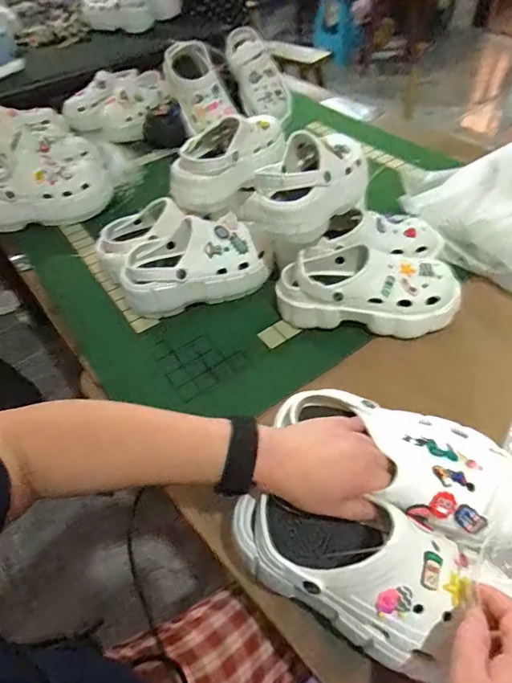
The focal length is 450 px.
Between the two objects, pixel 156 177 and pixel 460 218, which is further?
pixel 156 177

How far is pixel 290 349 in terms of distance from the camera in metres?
0.681

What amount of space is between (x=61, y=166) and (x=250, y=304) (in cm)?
46.8

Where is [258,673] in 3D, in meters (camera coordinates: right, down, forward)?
(0.002, 0.393, 0.536)

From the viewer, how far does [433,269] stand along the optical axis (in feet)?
2.114

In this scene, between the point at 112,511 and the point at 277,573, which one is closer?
the point at 277,573

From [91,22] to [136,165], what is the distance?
66.5 centimetres

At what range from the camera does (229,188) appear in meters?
0.724

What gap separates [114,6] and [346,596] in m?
1.648

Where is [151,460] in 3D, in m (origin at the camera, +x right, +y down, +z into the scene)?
(-0.085, 0.097, 0.369)

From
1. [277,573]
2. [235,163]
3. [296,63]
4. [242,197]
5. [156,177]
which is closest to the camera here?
[277,573]

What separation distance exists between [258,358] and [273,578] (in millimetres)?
328

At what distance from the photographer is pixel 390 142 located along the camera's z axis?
1040 millimetres

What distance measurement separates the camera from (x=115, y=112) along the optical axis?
3.673 feet

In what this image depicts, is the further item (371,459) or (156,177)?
(156,177)

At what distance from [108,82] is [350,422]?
1093 mm

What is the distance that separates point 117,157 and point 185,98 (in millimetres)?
203

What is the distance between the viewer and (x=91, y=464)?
35.9 centimetres

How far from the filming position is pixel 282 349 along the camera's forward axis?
681mm

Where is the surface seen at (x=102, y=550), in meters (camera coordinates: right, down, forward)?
(-0.362, 0.492, 1.066)

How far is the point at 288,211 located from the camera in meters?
0.610

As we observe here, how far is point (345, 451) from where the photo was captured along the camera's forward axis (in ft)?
1.304

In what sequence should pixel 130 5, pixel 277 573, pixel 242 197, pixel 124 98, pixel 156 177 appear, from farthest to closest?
1. pixel 130 5
2. pixel 124 98
3. pixel 156 177
4. pixel 242 197
5. pixel 277 573
